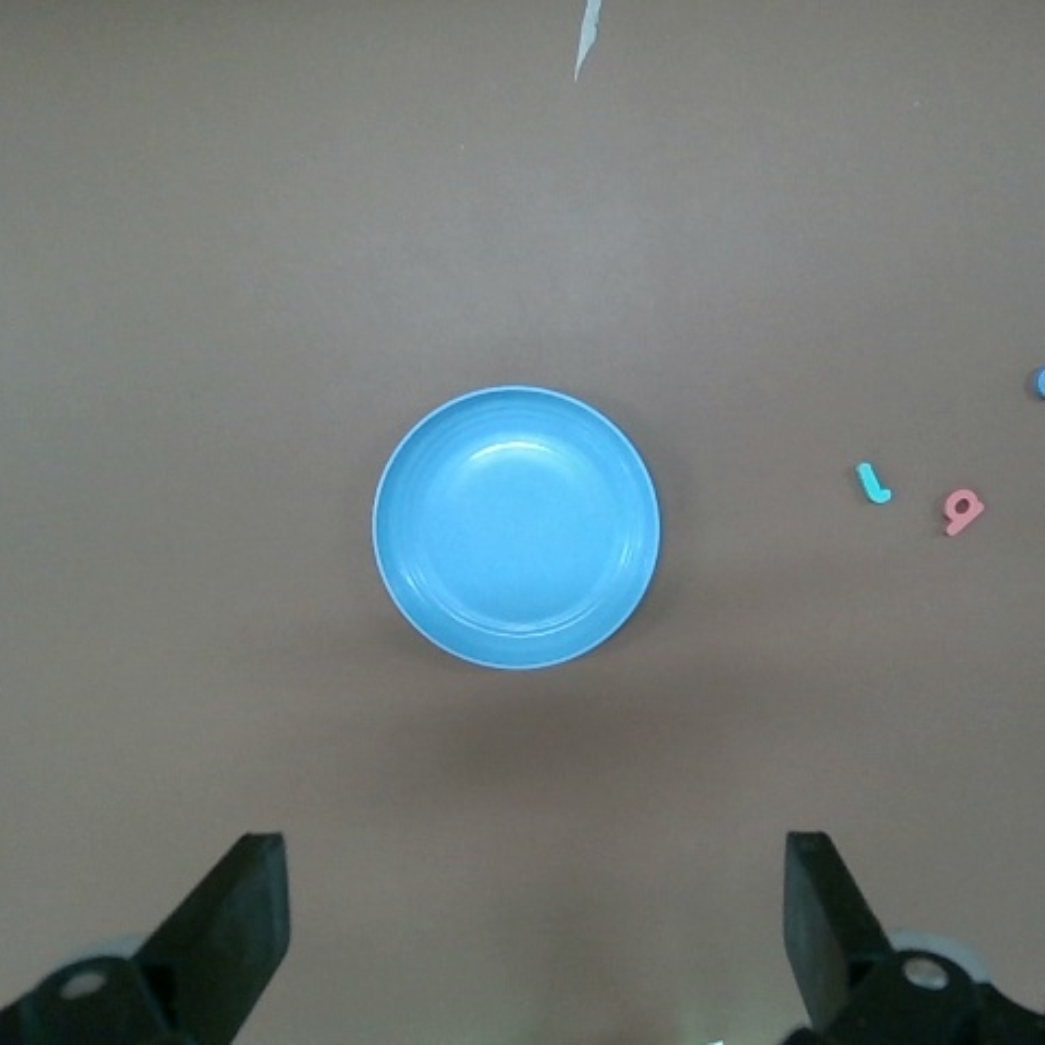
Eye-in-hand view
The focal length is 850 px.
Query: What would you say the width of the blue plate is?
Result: ~19.6 cm
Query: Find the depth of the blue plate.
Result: ~59.7 cm
